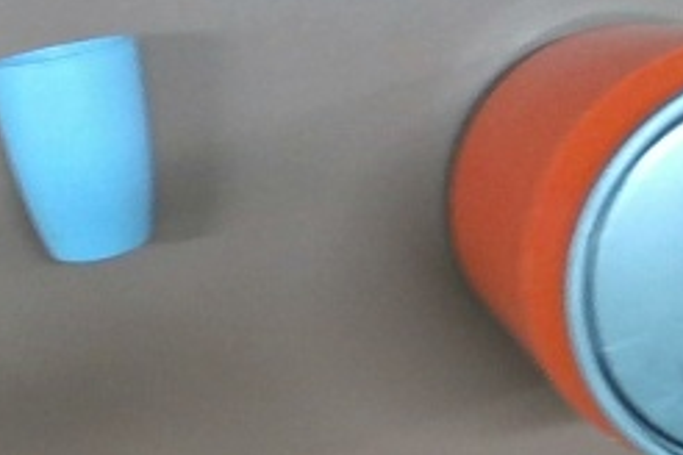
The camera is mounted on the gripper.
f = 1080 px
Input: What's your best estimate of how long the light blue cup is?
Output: I make the light blue cup about 4.5 inches.
